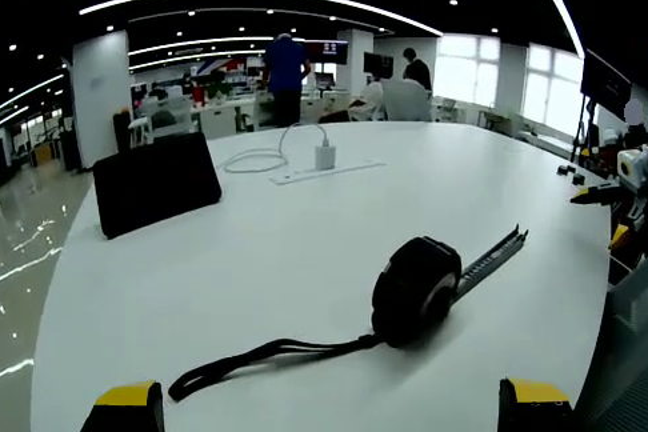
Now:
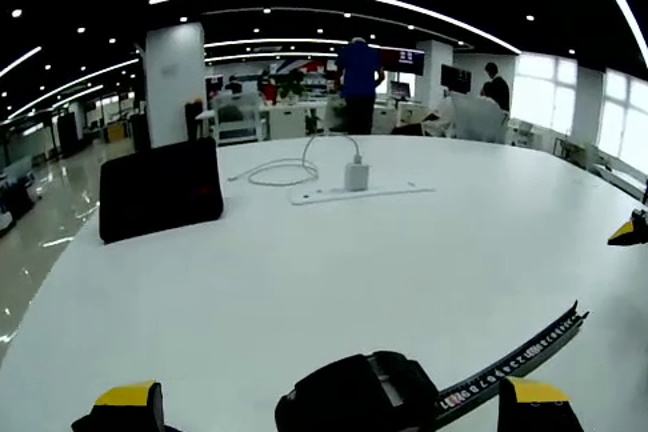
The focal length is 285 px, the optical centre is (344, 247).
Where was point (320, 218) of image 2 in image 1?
[306, 191]
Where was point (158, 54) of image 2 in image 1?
[84, 66]
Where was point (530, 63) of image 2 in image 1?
[452, 43]
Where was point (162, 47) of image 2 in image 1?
[88, 59]
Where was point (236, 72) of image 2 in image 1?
[158, 78]
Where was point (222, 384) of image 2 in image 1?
[294, 310]
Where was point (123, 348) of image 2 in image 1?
[182, 313]
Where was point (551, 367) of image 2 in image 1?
[509, 266]
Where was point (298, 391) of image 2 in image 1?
[390, 261]
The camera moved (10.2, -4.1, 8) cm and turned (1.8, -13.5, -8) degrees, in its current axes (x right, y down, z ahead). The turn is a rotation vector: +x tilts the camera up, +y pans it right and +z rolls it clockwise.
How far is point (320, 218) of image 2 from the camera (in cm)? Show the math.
Match in image 1: (306, 191)
Lens distortion: small
With the camera's turn undone = (306, 191) rotated by (-1.8, 13.5, 8) degrees = (381, 200)
Disparity in x = 381 - 320 = 61 px
Pixels from centre = 381 - 344 = 37 px
Depth = (focal length × move right - pixels from centre × move ahead) / disparity = (285 × 10.2 - 37 × 8) / 61 = (2907 - 296) / 61 = 2611 / 61 = 42.8 cm
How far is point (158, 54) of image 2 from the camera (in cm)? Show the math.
Match in image 1: (84, 66)
Lens distortion: too large to triangulate
Estimated depth ≈ 318.0 cm
